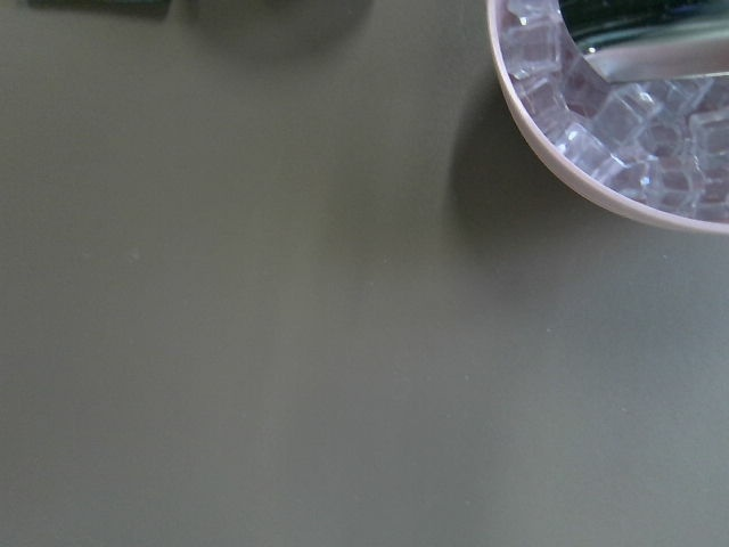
Guess how far the spot at pixel [394, 331] is from the lens. In cm, please. A rough figure will do. Tell me briefly.
=> I'd estimate 31 cm.
Would you say the spot at pixel [609, 201] or the spot at pixel [550, 433] is farther from the camera? Tell me briefly.
=> The more distant is the spot at pixel [550, 433].
From the camera, how far is the spot at pixel [507, 448]? In cm, please. A rough figure will do. Tell me briefly.
=> Around 30 cm.
Between the spot at pixel [609, 201] and the spot at pixel [688, 425], what's the distance? In cm, please. A rough figure will do. Tell me briefly.
=> Approximately 15 cm.
Report the point-to-point distance between the spot at pixel [507, 448] and the spot at pixel [431, 357]. In cm, please. A rough figure will do. Tell me briefly.
=> 7 cm
what depth is the spot at pixel [688, 425] at
In cm, please. A rough figure will do. Tell me briefly.
=> I'd estimate 28 cm.
What's the distance to the spot at pixel [431, 357] from the camera position? In cm, please. A rough figure will do. Tell me briefly.
=> Roughly 31 cm.
